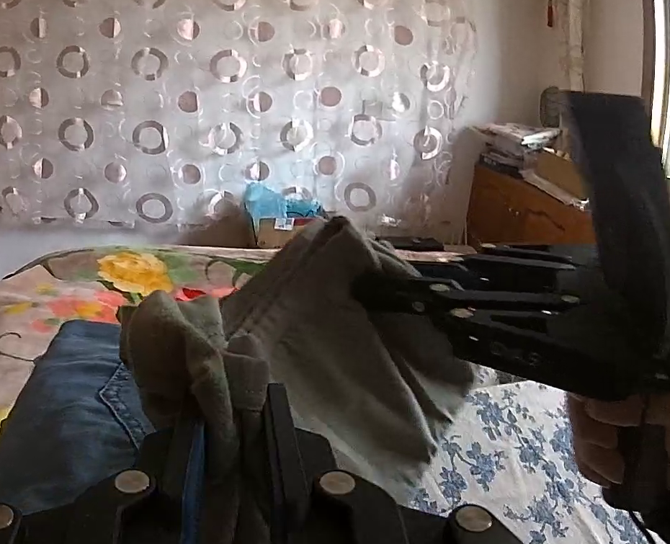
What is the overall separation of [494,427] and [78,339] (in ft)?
1.136

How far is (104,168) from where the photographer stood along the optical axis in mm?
1607

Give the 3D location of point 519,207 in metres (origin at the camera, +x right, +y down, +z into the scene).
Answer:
(0.825, -0.282, 1.851)

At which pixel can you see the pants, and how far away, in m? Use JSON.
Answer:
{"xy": [305, 325], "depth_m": 0.188}

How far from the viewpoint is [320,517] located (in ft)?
0.226

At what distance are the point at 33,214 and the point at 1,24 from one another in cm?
85.6

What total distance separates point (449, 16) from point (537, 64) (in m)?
0.572

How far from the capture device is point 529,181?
1.789m

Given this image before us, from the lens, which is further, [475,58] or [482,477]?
[475,58]

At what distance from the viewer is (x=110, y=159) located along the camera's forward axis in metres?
1.602

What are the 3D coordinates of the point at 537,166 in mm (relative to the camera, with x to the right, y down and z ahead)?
(902, -451, 1773)

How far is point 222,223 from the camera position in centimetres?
185.8

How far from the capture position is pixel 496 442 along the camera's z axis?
0.352 metres

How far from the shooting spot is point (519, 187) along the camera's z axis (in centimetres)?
183.9

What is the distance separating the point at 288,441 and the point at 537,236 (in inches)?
74.60

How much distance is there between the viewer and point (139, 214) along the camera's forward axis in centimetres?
173.2

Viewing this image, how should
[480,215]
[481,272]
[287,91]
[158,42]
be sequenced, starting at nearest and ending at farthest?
[481,272]
[158,42]
[287,91]
[480,215]

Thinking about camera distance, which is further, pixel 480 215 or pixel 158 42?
pixel 480 215
